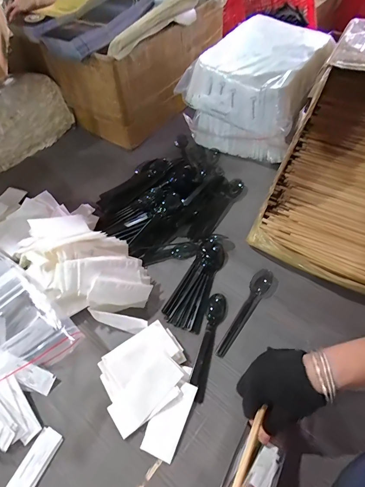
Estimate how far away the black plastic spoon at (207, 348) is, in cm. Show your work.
Edges: (221, 294), (194, 401)
True size across the line of sight ≈ 17.4 cm
Apparent size = √((221 − 194)² + (401 − 294)²) = 110 px
Focal length ≈ 310 px
Distance from the camera = focal length × true size / apparent size = 310 × 17.4 / 110 = 49.0 cm
